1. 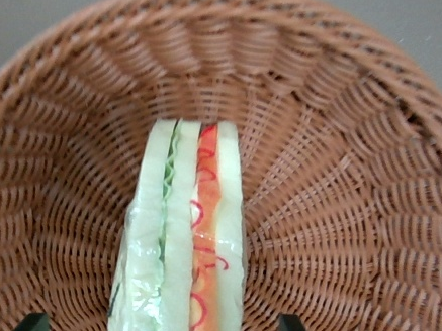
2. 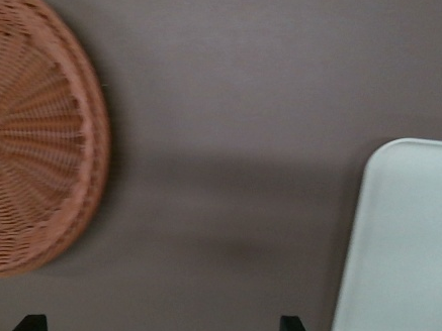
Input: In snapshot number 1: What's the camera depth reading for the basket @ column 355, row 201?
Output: approximately 0.245 meters
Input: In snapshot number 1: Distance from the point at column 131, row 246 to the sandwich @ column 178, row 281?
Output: approximately 0.027 meters
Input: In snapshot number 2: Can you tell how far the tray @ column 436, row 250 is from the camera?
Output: approximately 0.384 meters
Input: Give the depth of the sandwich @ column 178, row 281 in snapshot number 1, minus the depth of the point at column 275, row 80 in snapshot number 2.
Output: -0.216 meters
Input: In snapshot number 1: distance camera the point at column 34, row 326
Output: approximately 0.128 meters
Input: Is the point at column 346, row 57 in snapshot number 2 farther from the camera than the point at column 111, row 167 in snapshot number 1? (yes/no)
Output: yes
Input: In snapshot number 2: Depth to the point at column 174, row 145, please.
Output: approximately 0.390 meters
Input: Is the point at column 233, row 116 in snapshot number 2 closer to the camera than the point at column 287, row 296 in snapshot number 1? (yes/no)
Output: no
